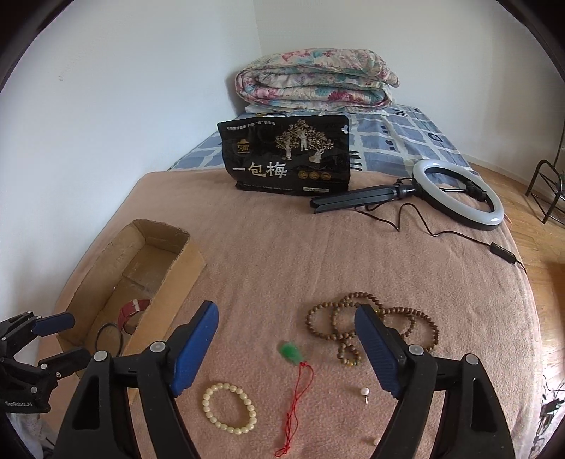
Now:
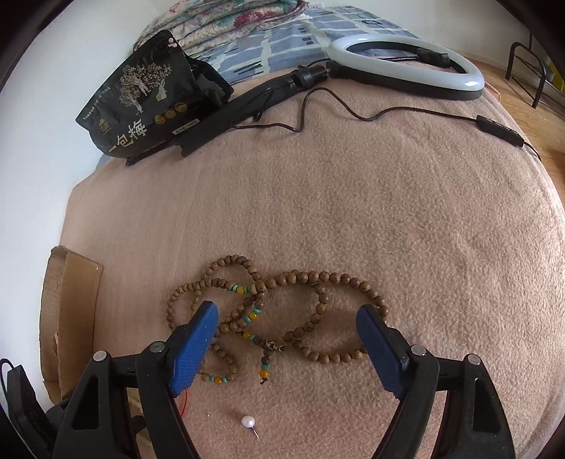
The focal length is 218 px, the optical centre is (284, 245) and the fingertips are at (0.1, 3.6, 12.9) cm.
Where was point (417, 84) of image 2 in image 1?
[463, 217]
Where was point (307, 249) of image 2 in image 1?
[403, 299]
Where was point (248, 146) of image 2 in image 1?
[366, 228]
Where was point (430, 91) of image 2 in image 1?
[469, 223]
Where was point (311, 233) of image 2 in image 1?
[405, 291]
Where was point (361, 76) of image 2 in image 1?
[432, 202]
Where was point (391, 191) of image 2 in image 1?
[442, 279]
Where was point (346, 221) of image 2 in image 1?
[421, 289]
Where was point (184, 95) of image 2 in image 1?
[333, 169]
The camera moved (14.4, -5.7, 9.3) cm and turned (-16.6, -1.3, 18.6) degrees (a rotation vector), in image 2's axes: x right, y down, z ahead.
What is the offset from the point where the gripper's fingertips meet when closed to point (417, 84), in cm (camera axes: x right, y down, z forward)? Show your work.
Match in image 1: (463, 217)
Lens distortion: too large to triangulate
Estimated depth ≈ 15.6 cm
Right of the camera ≈ 14.9 cm
Down from the camera ≈ -17.9 cm
From the fingertips = (right, down, depth) - fingertips = (14.9, -17.9, 15.6) - (0.1, 3.6, 12.9) = (14.8, -21.5, 2.7) cm
Would the fingertips close on that exact spot? no
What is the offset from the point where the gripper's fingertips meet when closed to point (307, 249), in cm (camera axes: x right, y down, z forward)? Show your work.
Match in image 1: (403, 299)
Lens distortion: too large to triangulate
Estimated depth ≈ 14.6 cm
Right of the camera = (x - centre x) * depth / focal length = (307 - 284) * 14.6 / 218 = 1.5 cm
Down from the camera = (y - centre y) * depth / focal length = (249 - 245) * 14.6 / 218 = 0.3 cm
From the fingertips = (right, down, depth) - fingertips = (1.5, 0.3, 14.6) - (0.1, 3.6, 12.9) = (1.4, -3.3, 1.7) cm
Would the fingertips close on that exact spot? no
